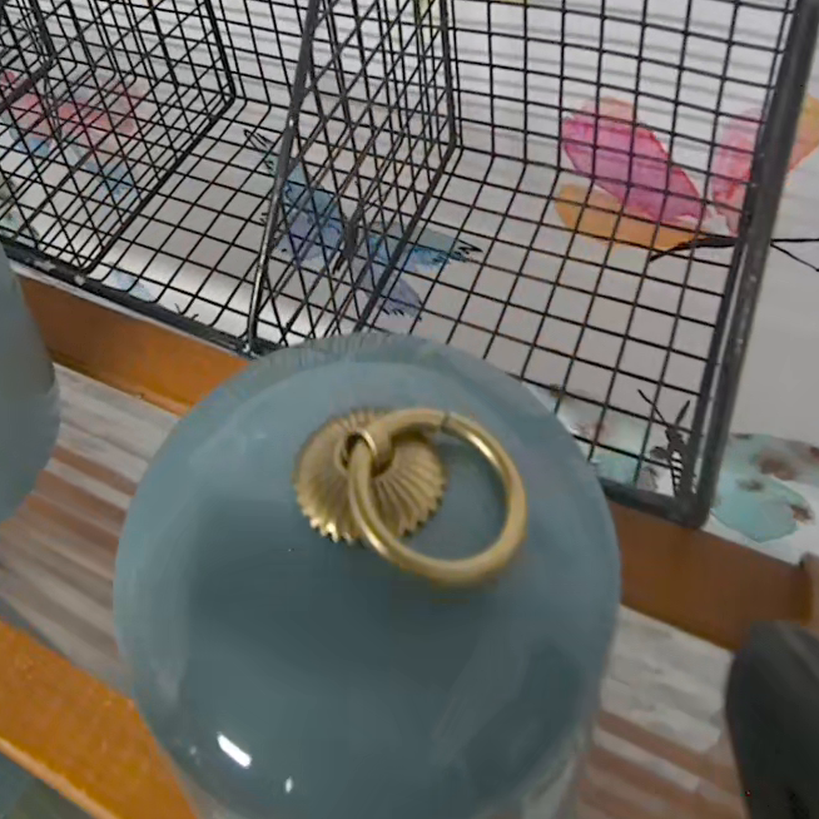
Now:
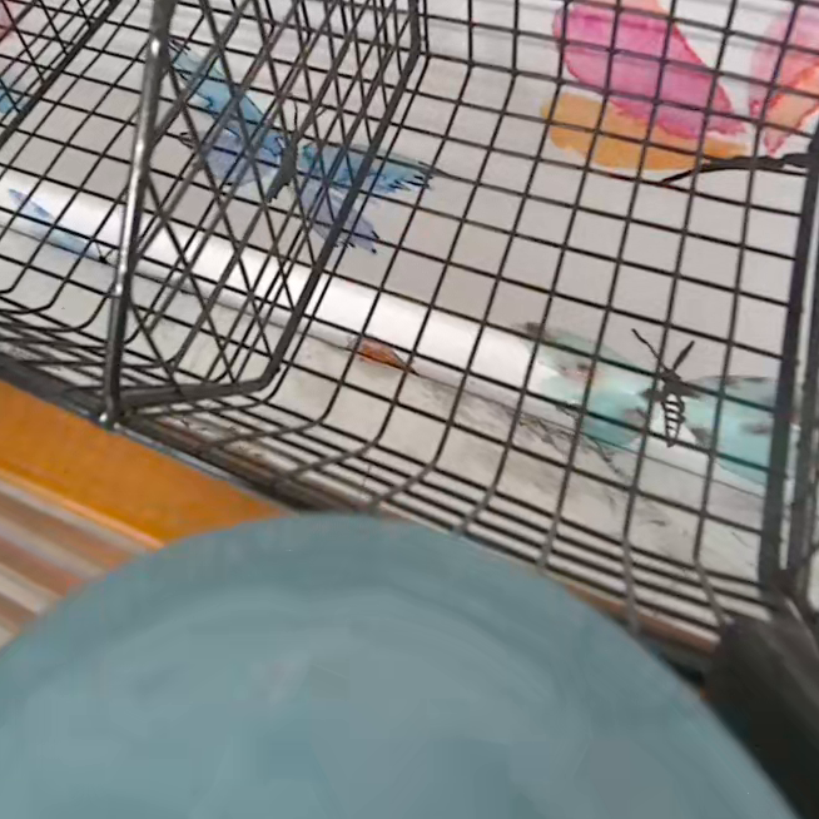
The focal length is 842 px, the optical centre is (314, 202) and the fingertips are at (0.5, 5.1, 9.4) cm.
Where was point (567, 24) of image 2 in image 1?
[564, 127]
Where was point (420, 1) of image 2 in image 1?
[455, 108]
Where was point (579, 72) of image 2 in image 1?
[573, 162]
